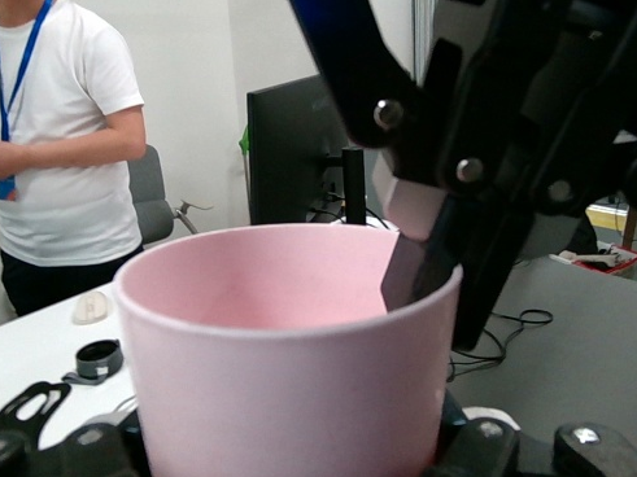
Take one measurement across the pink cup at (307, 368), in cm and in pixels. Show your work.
Actual size ≈ 6.4 cm
Endpoints: (130, 368), (445, 368)
Size in the image = 445 - 130 = 315 px
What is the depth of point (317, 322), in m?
0.154
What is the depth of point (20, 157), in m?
1.056
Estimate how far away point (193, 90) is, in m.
2.470
